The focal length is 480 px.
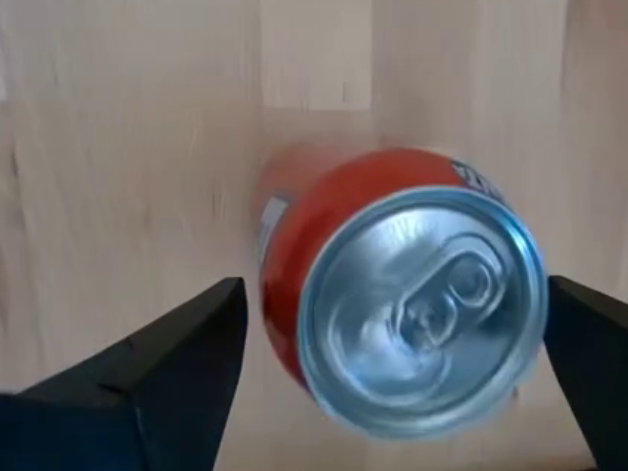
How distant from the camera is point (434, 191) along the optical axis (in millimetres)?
77

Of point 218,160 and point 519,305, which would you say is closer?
point 519,305

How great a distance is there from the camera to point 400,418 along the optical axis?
0.08m

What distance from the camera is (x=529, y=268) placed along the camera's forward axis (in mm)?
81

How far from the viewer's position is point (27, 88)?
0.18 m

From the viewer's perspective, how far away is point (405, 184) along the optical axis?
0.08 meters

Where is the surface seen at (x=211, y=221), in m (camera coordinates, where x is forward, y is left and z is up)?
(0.196, 0.041, 0.006)

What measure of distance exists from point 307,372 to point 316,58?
143mm

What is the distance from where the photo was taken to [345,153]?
19.9 centimetres

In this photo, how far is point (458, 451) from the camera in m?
0.24

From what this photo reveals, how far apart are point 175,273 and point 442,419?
0.459 feet

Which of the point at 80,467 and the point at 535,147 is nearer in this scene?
the point at 80,467

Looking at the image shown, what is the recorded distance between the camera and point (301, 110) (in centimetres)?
19.3

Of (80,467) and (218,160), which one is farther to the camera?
(218,160)

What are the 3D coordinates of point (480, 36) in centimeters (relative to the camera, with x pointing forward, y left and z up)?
(19.8, -7.1, 8.5)

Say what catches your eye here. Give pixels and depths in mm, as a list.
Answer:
- can (399, 296): 79 mm

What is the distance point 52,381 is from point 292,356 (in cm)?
3.6

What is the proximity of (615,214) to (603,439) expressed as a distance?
180 mm
